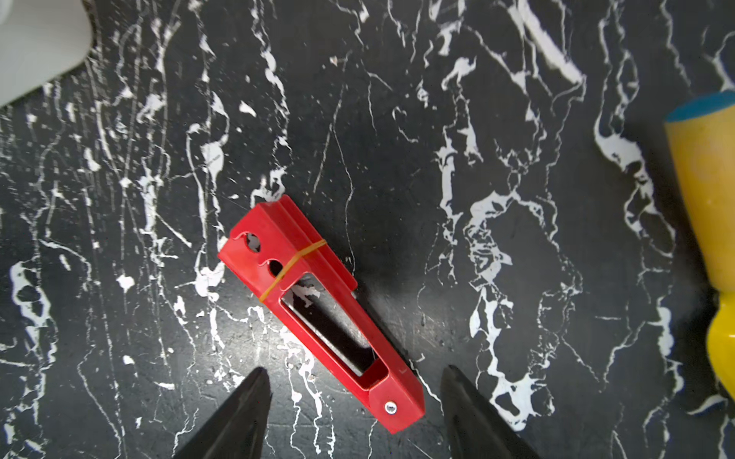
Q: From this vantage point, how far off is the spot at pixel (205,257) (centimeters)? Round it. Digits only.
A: 17
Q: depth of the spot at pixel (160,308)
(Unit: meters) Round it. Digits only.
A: 0.17
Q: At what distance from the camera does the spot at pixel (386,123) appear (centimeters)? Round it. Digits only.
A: 15
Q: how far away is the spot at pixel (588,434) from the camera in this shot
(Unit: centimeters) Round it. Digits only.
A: 16
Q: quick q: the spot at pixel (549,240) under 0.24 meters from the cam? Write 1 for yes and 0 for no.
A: 1
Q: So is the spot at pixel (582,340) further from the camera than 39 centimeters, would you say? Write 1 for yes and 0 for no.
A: 0
